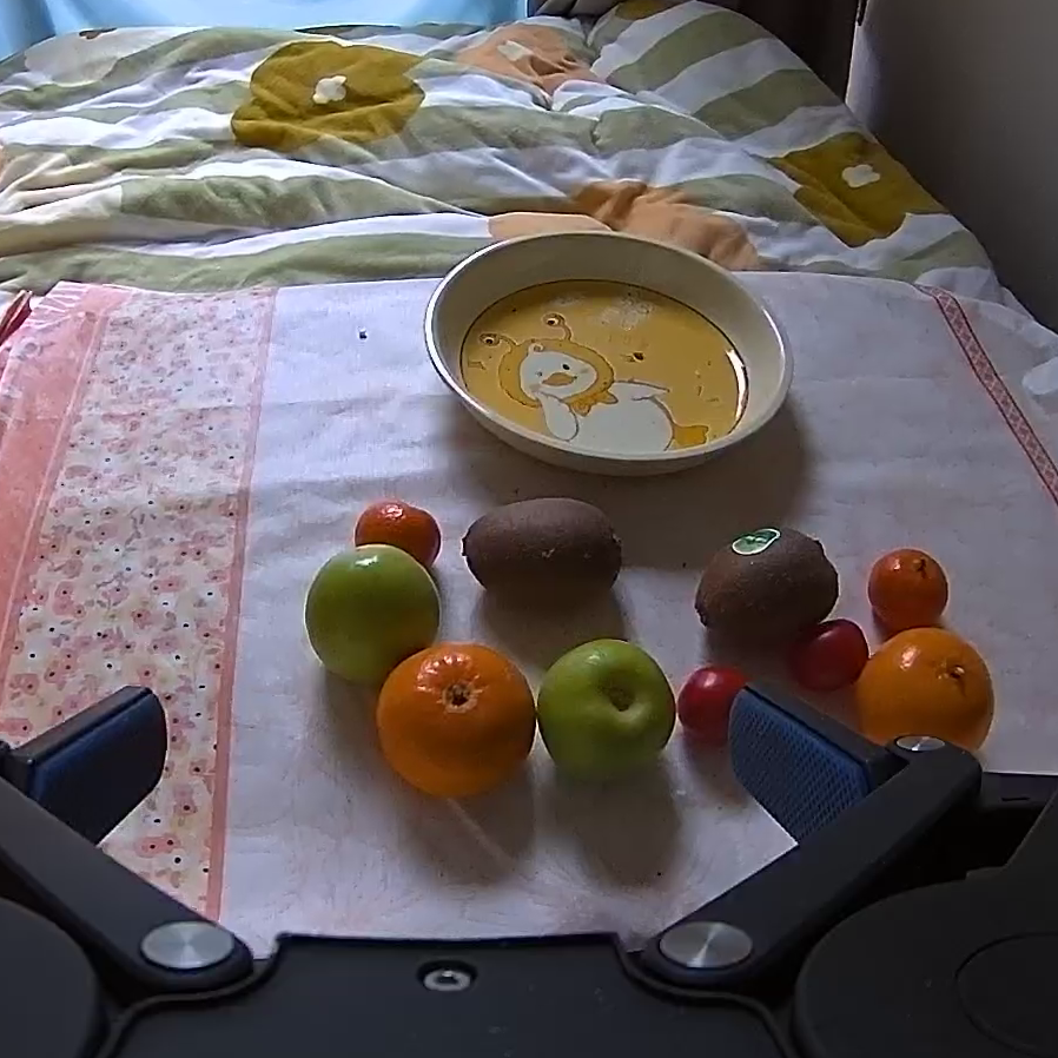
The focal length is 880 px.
Prompt: The bowl seen at (503, 269) is fixed in place; which horizontal direction should the tomato seen at (830, 656) be shifted to reach it?
Response: left

Prompt: Look at the large orange seen at (457, 720): is the tomato seen at (830, 656) to its left or its right in the photo?
Response: right

Prompt: Which direction in the image, down or up, should the tomato seen at (830, 656) be moved toward the bowl seen at (503, 269)?
Response: up

Prompt: Please say whether the large orange seen at (457, 720) is too wide for gripper fingers that open to 3 cm. Reply YES or NO.
Response: YES.

Prompt: Toward the bowl seen at (503, 269) in the image: is the large orange seen at (457, 720) moved up or down?
Response: up

Prompt: Answer farther or closer: relative to the camera, which way must the bowl seen at (503, 269) move to reach the large orange seen at (457, 720)?
Response: closer

